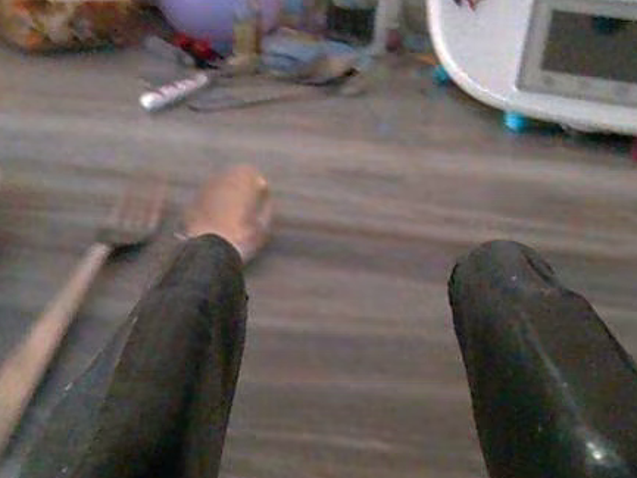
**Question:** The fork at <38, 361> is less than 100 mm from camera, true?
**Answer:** No.

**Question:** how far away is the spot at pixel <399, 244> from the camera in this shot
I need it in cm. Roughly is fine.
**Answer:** I'd estimate 29 cm.

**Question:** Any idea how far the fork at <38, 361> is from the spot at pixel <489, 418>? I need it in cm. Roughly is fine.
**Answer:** It comes to 16 cm.

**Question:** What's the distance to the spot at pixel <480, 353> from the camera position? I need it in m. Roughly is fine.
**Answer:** Somewhere near 0.08 m.

